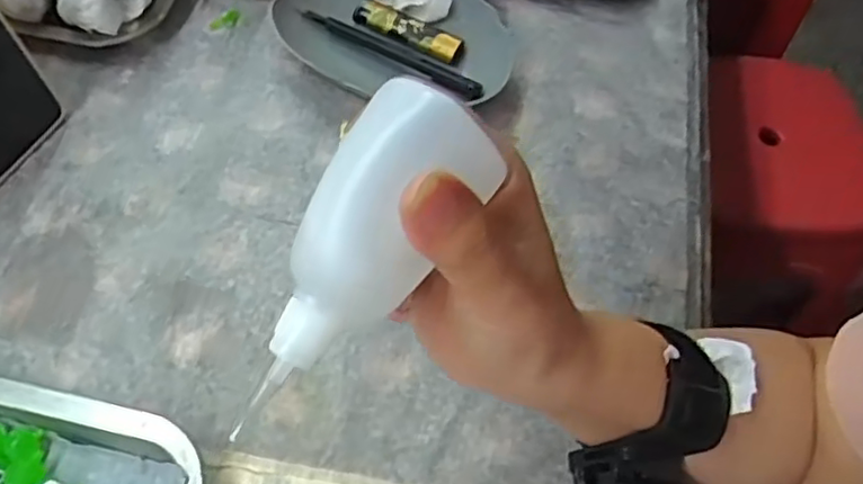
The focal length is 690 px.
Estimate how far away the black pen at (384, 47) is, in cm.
46.3
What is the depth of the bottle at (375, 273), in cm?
18.2
